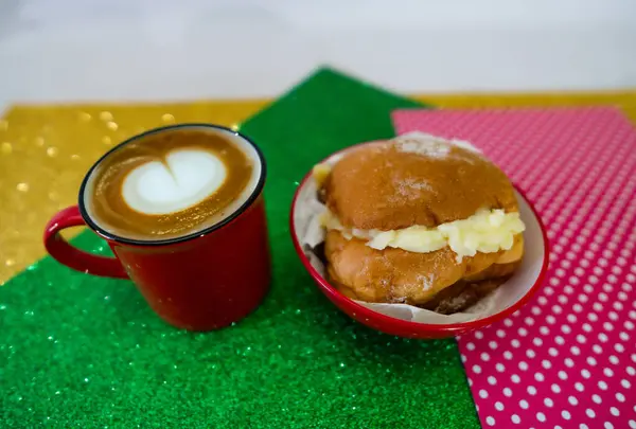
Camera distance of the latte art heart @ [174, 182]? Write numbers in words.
thirty-six centimetres

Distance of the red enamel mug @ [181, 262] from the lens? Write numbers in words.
thirty-four centimetres

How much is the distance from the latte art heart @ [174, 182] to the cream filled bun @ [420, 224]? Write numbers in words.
twelve centimetres

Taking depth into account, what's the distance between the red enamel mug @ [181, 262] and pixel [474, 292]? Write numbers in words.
fourteen centimetres

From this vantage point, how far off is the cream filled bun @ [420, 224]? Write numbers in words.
thirty-five centimetres

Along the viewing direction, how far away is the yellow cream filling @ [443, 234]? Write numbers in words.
thirty-five centimetres

